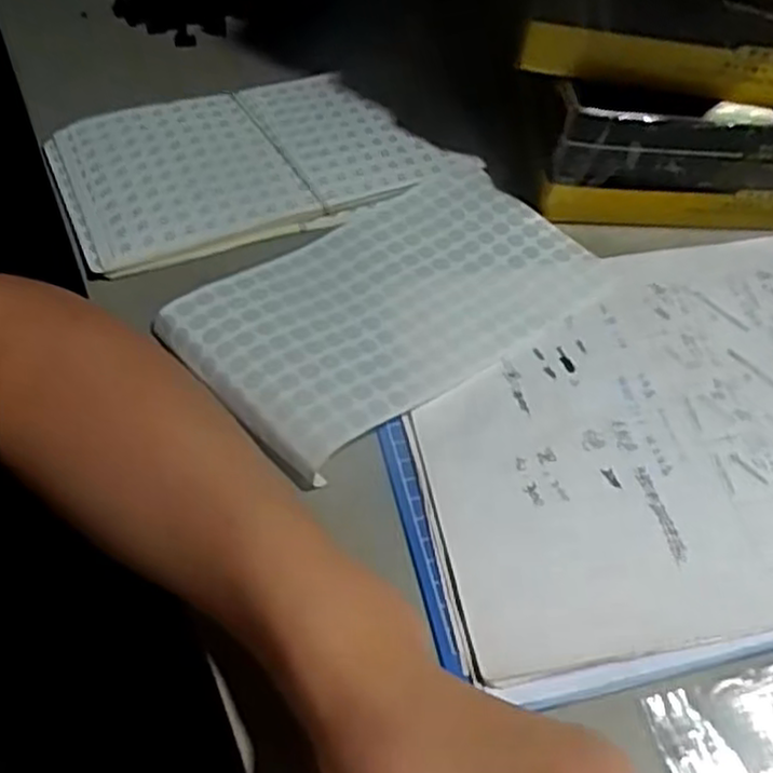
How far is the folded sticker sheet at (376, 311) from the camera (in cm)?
40.9
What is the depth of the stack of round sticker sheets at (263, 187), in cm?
47.2
